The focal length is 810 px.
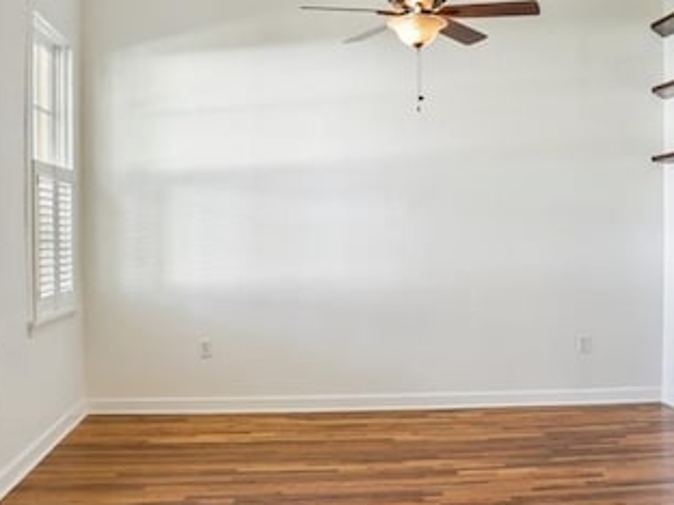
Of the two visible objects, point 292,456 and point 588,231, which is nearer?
point 292,456

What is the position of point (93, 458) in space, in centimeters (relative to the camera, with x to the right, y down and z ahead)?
(-122, 106, 447)

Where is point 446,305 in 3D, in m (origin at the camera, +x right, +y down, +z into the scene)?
(0.73, 0.35, 5.40)

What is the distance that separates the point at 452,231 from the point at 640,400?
1737 millimetres

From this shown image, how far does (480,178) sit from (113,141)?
2364mm

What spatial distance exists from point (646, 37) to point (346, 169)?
2249mm

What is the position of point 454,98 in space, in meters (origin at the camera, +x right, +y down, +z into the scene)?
(0.79, -1.03, 5.36)

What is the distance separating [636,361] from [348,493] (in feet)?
8.55

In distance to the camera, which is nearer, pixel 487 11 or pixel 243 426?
pixel 487 11

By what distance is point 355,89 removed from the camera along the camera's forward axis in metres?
5.39

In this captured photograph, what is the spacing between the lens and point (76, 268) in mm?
5331

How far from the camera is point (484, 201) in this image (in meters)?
5.38

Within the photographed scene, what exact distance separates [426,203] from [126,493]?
101 inches

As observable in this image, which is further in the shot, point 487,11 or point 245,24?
point 245,24

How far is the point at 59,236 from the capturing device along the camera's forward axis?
4.92 m

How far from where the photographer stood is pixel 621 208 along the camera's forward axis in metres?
5.33

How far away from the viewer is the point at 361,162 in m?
5.39

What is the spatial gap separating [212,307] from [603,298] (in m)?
2.60

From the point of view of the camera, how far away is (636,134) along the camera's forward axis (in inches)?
209

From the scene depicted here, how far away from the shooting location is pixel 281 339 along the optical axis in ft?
17.9

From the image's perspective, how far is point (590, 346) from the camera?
5355mm
